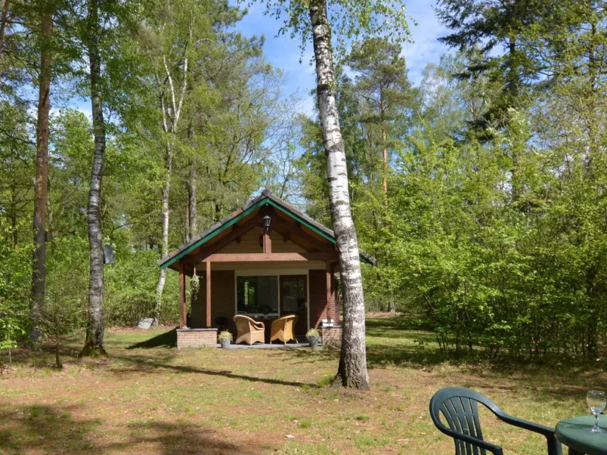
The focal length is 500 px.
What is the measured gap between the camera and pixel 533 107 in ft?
54.5

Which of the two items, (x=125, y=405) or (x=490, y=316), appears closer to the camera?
(x=125, y=405)

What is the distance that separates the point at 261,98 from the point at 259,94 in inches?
7.1

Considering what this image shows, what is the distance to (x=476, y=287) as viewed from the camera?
33.1ft

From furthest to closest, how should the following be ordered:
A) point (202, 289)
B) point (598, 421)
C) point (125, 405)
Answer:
point (202, 289), point (125, 405), point (598, 421)

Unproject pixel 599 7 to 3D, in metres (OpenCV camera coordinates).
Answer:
(8.10, -5.90, 15.72)

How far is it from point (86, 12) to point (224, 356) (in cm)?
838

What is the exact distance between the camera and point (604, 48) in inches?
552

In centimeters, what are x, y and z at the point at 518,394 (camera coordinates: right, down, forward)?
(319, 257, 756)

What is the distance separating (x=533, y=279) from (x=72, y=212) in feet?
62.6

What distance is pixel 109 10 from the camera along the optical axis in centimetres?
1125

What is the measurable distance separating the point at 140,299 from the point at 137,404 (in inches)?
545

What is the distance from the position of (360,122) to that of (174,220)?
1114 centimetres

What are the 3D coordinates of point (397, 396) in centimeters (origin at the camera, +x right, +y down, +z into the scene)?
(138, 254, 730)

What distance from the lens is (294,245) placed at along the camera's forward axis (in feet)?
51.1

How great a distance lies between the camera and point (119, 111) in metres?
12.3

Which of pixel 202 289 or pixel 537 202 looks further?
pixel 202 289

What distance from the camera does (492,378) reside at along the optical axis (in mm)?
9071

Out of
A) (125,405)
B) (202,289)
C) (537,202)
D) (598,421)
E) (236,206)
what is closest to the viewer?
(598,421)

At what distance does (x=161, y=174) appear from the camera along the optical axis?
19538 mm

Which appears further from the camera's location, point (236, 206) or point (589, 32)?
point (236, 206)

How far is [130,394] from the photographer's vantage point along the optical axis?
7.44 m

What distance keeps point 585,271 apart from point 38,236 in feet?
35.7
